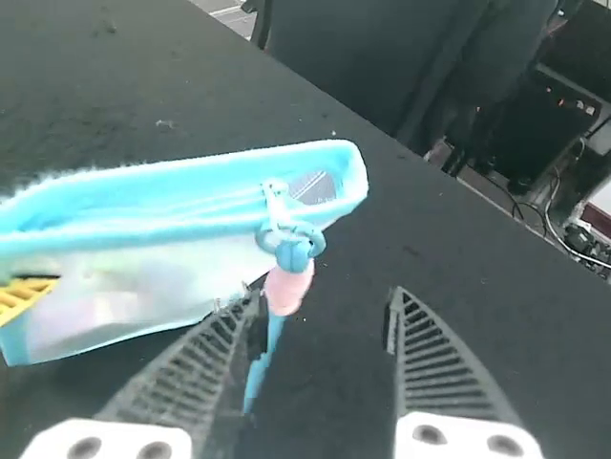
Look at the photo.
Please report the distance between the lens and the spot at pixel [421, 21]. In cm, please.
Close to 64.7 centimetres.
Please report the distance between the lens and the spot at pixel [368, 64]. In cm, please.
Close to 72.7 centimetres.
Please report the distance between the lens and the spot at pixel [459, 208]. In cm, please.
Close to 45.2 centimetres.
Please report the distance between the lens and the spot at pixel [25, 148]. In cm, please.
Close to 38.3 centimetres.
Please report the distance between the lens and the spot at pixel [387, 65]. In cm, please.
Close to 71.6 centimetres.
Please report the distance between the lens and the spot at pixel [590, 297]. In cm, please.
Close to 41.7 centimetres.
